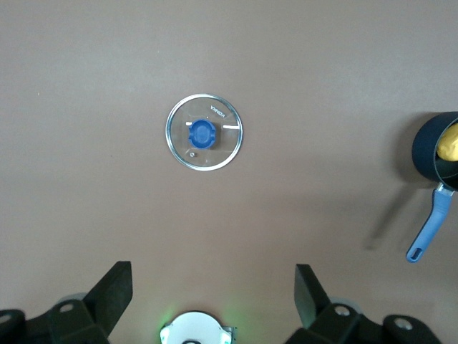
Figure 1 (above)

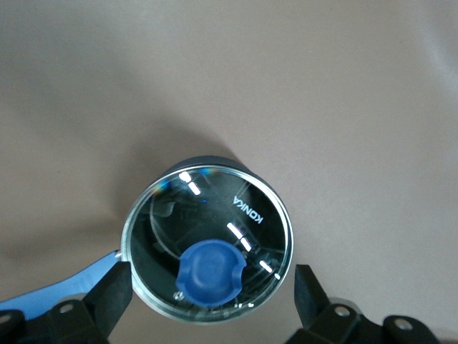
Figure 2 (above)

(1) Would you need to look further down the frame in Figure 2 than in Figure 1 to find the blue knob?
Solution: Yes
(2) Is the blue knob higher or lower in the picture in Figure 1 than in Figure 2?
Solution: Higher
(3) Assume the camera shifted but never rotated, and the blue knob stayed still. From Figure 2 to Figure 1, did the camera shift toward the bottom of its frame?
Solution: Yes
